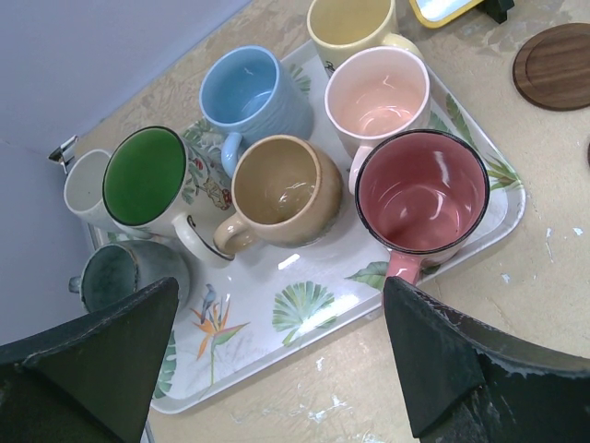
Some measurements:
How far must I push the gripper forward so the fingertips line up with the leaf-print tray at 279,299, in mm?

117 mm in the pointing direction.

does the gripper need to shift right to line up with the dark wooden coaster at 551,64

Yes.

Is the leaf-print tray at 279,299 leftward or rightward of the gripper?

Going by the photo, left.

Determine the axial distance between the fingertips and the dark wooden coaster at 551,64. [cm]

Approximately 26.0 cm.

